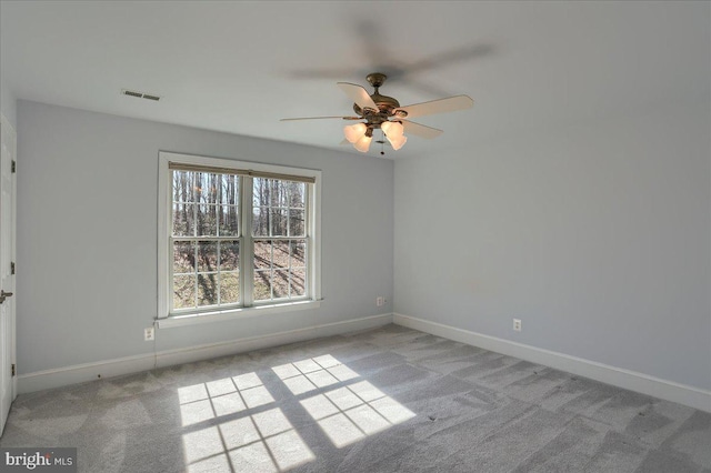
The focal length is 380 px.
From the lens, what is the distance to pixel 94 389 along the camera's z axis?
10.6ft

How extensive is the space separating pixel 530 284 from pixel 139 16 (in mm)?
3964

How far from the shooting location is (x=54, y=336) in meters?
3.28

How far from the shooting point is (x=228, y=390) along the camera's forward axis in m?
3.26

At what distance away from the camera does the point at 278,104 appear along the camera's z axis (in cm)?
321

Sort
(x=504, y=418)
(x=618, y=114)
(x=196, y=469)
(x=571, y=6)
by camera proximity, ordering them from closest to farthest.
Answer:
(x=571, y=6)
(x=196, y=469)
(x=504, y=418)
(x=618, y=114)

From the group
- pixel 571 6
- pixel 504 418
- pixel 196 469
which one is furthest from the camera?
pixel 504 418

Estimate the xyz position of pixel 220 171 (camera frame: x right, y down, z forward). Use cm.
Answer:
(-144, -69, 410)

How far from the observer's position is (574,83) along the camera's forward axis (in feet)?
8.99

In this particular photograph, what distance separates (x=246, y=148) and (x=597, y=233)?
12.0 ft

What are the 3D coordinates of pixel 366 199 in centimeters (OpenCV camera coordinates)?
(15, -51, 532)

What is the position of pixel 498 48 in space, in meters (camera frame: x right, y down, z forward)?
(0.83, -1.09, 2.23)

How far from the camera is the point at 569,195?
147 inches

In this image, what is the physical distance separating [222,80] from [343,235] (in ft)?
9.00

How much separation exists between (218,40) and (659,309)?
3.85 m

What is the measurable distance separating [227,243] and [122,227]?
1.02m

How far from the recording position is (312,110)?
3.33m

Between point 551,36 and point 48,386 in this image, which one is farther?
point 48,386

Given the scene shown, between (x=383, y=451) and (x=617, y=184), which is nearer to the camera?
(x=383, y=451)

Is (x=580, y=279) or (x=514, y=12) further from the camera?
(x=580, y=279)

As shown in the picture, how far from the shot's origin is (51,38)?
7.02ft

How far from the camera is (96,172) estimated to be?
3457 millimetres

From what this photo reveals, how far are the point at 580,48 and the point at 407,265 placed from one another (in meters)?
3.61
